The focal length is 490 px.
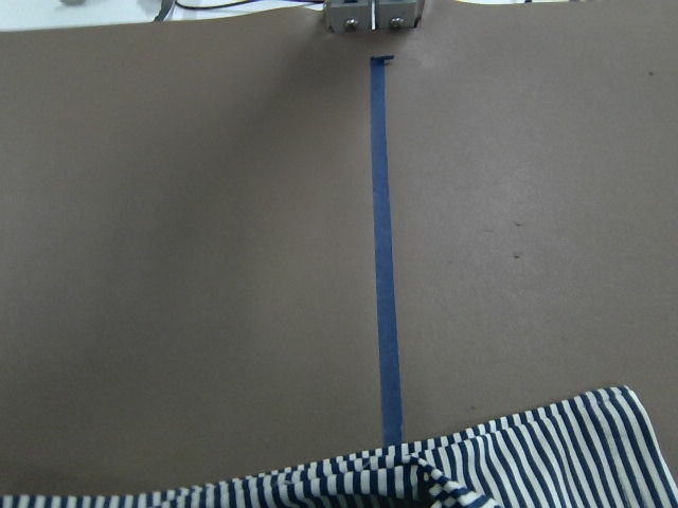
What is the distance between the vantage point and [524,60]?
34.2 centimetres

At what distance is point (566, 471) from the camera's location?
21.9 centimetres

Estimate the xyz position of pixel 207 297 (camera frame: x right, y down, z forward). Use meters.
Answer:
(-0.073, 0.025, 0.270)

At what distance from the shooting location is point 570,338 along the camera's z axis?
0.251 m

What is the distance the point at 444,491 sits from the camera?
18.4cm

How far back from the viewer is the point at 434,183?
0.298m

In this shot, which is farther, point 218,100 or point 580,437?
point 218,100

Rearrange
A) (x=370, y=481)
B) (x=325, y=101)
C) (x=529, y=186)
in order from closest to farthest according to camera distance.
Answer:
1. (x=370, y=481)
2. (x=529, y=186)
3. (x=325, y=101)

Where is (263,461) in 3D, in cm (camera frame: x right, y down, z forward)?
(-3.6, 9.7, 22.8)

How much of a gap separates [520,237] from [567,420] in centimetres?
10.0

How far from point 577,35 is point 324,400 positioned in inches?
12.25

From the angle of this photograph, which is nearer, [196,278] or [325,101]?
[196,278]

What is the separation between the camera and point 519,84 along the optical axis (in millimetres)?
332

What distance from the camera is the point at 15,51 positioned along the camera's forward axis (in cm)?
37.4

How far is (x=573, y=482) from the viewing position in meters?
0.218

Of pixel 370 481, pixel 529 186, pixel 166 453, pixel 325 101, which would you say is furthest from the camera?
pixel 325 101

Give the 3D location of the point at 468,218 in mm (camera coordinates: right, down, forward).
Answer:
(75, -20, 286)

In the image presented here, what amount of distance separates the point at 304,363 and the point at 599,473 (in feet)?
0.475

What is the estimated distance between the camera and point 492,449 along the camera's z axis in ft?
0.738

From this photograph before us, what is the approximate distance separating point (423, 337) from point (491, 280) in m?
0.050

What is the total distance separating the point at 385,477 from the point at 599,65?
30.6 cm

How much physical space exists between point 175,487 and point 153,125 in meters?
0.228

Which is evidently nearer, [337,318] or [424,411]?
[424,411]
